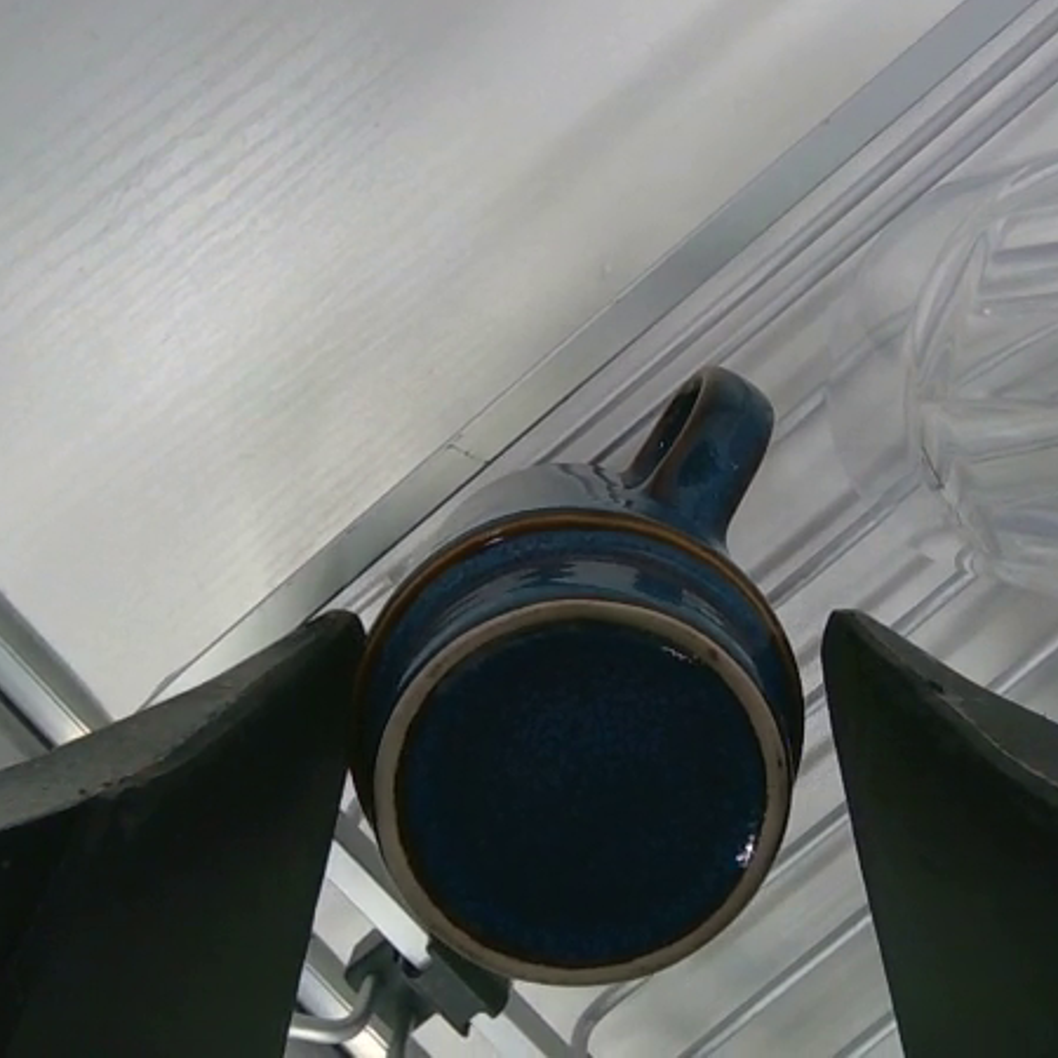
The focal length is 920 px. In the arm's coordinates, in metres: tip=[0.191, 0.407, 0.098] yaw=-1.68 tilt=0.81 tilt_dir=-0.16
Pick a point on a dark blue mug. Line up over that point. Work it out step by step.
Dark blue mug: pixel (581, 777)
Where the gripper would land: (592, 626)
Error right in the picture ≈ -0.003 m
Error up in the picture ≈ -0.010 m
Picture right, in the arm's axes = (cos(yaw), sin(yaw)) = (cos(-1.68), sin(-1.68)) = (-0.109, -0.994)
Picture up, in the arm's axes = (-sin(yaw), cos(yaw)) = (0.994, -0.109)
Move = error right × picture right + error up × picture up = -0.003 × (-0.109, -0.994) + (-0.010) × (0.994, -0.109) = (-0.010, 0.004) m
Target = tip + move = (0.191, 0.407) + (-0.010, 0.004) = (0.181, 0.411) m
Distance to move = √((-0.010)² + 0.004²) = 0.011 m
Lined up before moving (within 0.02 m)? 0.011 < 0.02, so yes
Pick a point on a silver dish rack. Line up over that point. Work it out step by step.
Silver dish rack: pixel (899, 165)
Where the gripper would land: (592, 626)
Error right in the picture ≈ 0.078 m
Error up in the picture ≈ 0.098 m
Picture right, in the arm's axes = (cos(yaw), sin(yaw)) = (cos(-1.68), sin(-1.68)) = (-0.109, -0.994)
Picture up, in the arm's axes = (-sin(yaw), cos(yaw)) = (0.994, -0.109)
Move = error right × picture right + error up × picture up = 0.078 × (-0.109, -0.994) + 0.098 × (0.994, -0.109) = (0.089, -0.088) m
Target = tip + move = (0.191, 0.407) + (0.089, -0.088) = (0.280, 0.319) m
Distance to move = √(0.089² + (-0.088)²) = 0.125 m
Lined up before moving (within 0.02 m)? 0.125 ≥ 0.02, so no
